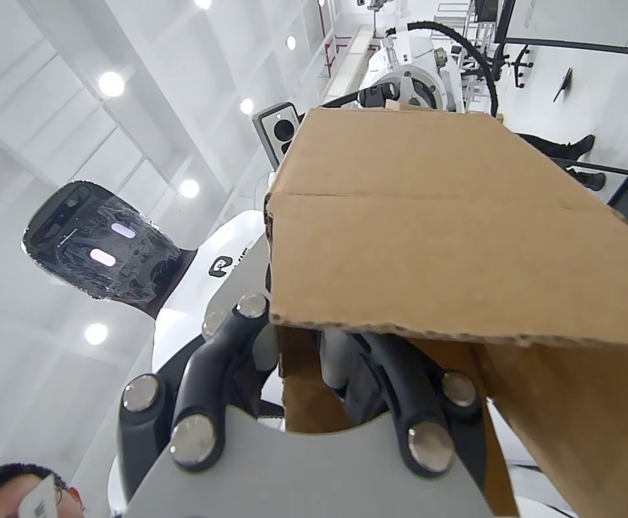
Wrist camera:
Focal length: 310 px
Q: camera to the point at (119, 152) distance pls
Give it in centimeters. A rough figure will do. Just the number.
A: 402
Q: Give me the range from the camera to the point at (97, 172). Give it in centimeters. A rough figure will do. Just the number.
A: 387
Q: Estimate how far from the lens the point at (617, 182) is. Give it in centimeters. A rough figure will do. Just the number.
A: 151
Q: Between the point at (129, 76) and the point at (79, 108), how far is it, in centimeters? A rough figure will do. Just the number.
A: 77
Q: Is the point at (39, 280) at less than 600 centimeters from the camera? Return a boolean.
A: True
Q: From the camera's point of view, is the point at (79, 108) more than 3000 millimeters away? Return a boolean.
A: True
